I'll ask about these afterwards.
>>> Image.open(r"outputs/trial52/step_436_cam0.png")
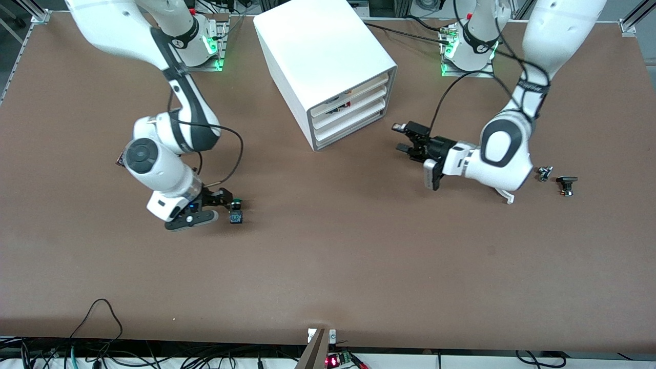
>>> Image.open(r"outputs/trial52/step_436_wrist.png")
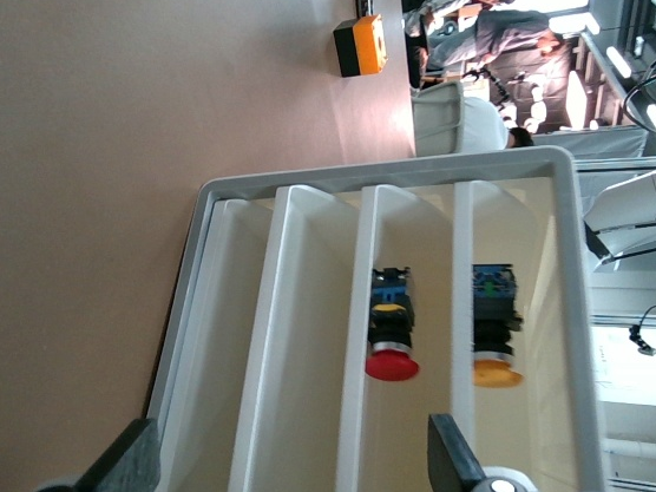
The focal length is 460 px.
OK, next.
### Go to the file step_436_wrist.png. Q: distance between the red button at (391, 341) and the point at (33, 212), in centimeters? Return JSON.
{"result_cm": 23.0}

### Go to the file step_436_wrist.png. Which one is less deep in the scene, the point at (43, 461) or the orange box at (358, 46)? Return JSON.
{"result": "point at (43, 461)"}

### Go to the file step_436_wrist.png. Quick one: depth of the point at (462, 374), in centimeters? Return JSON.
{"result_cm": 27.1}

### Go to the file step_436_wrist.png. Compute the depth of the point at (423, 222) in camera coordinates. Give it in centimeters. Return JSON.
{"result_cm": 35.5}

